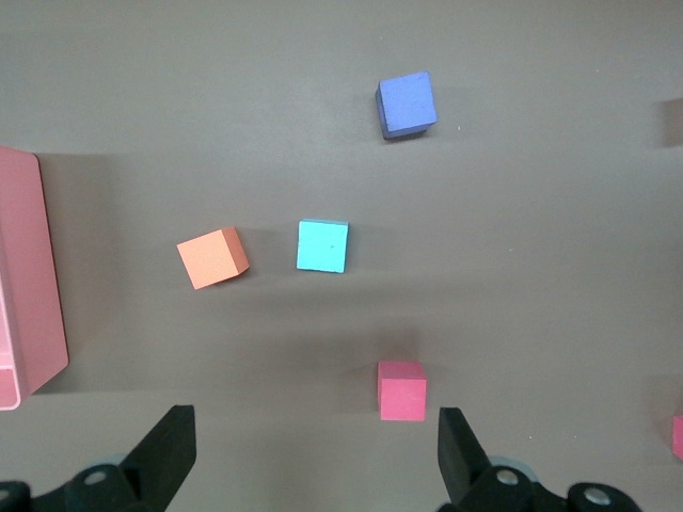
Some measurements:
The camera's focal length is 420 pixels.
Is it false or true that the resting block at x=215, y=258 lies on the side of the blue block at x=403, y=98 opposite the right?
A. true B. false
A
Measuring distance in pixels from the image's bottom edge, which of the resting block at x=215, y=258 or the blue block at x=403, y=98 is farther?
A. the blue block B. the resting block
A
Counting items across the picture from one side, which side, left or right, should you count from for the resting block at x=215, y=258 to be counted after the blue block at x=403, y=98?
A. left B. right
B
